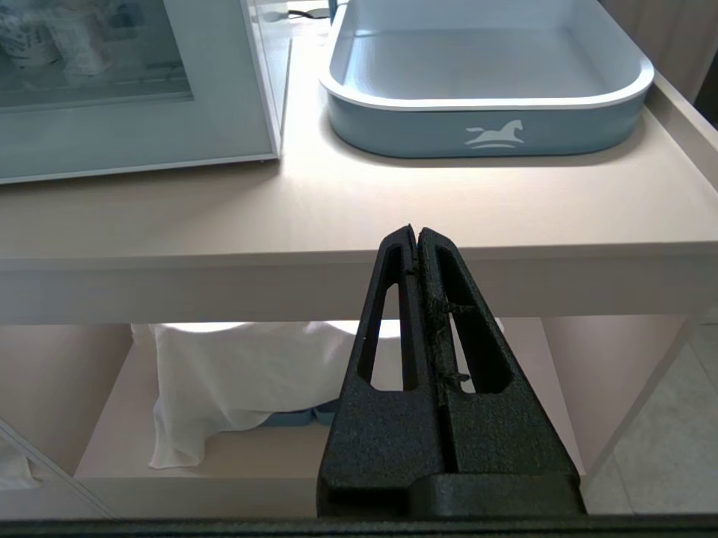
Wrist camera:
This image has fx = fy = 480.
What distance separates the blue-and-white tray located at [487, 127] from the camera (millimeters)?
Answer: 457 millimeters.
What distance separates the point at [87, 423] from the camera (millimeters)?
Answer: 829 millimeters.
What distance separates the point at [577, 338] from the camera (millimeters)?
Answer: 750 millimeters.
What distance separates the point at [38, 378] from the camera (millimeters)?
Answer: 720 millimeters.
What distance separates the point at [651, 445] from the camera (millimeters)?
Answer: 1141 millimeters.
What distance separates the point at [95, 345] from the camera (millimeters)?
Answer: 851 millimeters.
